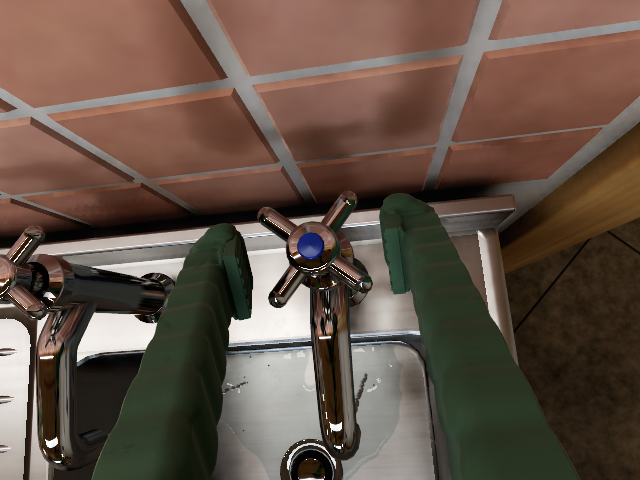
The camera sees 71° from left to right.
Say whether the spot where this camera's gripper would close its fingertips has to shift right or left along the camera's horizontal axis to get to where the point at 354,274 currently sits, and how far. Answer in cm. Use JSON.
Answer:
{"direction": "right", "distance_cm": 2.0}

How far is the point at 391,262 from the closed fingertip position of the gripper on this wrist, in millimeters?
49

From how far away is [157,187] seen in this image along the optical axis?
322mm

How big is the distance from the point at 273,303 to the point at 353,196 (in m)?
0.068

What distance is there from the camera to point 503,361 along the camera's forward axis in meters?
0.101

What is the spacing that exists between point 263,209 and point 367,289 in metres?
0.068

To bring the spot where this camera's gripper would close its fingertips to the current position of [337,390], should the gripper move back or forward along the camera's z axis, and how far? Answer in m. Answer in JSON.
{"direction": "forward", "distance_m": 0.021}

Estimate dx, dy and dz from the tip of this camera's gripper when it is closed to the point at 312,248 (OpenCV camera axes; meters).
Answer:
(-0.001, 0.000, -0.013)

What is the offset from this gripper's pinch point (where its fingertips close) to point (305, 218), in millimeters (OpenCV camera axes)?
(-9, -22, 124)

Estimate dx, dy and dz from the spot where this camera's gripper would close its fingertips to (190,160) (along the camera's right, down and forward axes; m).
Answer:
(-0.076, -0.053, 0.039)

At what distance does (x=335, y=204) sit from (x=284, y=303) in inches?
2.24

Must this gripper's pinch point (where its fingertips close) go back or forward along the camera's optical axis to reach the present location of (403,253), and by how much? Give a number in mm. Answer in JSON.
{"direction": "back", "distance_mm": 37}

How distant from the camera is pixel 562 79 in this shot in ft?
0.686

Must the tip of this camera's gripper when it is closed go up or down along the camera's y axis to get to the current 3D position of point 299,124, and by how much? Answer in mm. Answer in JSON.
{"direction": "up", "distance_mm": 65}

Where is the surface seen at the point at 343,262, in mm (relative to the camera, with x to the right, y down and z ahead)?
(12, 11, 225)

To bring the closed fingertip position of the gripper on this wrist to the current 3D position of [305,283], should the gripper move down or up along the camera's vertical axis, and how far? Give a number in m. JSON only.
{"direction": "down", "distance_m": 0.020}

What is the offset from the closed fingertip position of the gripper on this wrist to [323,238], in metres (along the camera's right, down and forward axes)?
(0.004, -0.005, -0.009)

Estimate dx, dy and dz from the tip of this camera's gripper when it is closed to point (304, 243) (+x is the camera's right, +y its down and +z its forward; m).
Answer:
(-0.005, -0.003, -0.011)

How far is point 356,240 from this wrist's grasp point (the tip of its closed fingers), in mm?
176

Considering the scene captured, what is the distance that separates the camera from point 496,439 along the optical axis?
80 millimetres
